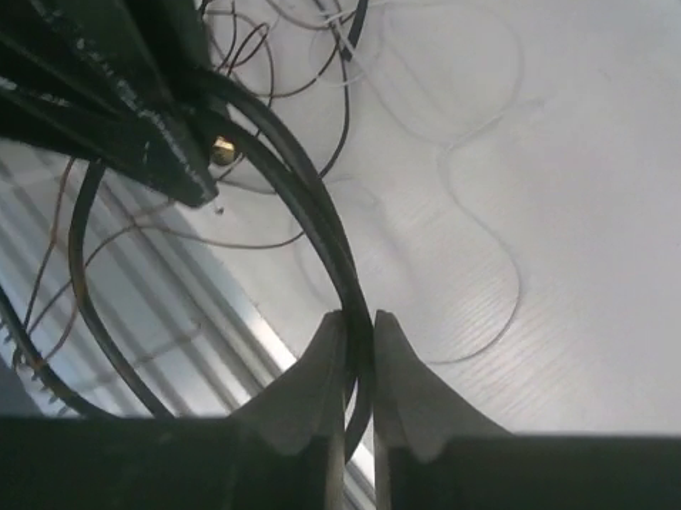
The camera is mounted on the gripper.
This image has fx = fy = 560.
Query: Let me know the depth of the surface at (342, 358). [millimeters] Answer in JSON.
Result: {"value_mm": 123}
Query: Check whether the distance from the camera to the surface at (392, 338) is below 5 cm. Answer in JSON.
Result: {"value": false}
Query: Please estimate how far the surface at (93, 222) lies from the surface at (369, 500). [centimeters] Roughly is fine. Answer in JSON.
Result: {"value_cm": 27}
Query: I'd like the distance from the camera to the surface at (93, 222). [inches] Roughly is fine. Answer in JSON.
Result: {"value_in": 16}
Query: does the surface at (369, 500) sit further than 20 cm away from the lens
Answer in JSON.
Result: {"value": true}
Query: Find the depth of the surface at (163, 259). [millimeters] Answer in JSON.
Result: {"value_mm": 387}
